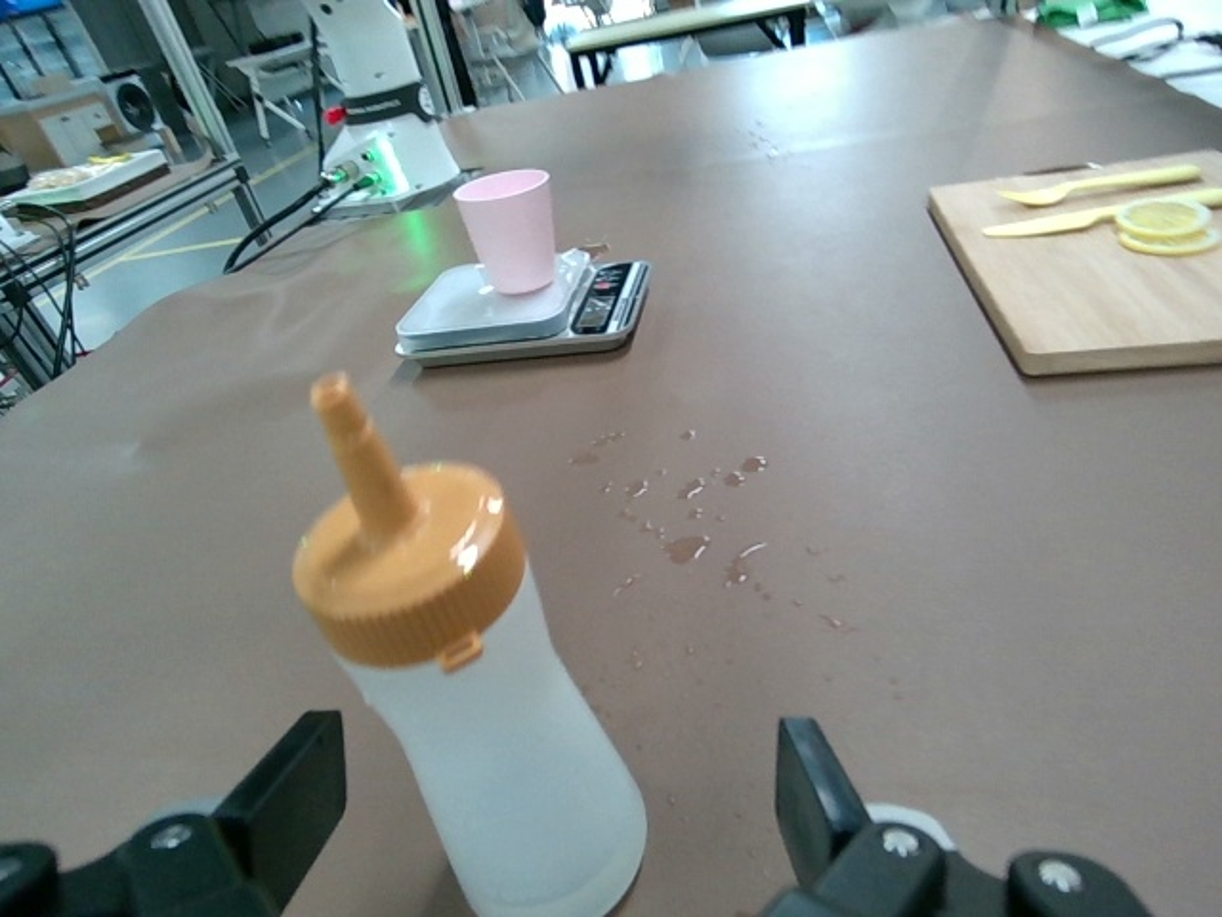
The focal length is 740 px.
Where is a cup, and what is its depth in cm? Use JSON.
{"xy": [503, 205], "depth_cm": 55.8}
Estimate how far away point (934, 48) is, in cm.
132.4
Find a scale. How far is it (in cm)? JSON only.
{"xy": [587, 314], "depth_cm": 59.7}
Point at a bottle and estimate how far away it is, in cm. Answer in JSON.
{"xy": [413, 581], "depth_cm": 15.8}
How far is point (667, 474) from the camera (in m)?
0.441
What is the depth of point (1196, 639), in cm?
29.1
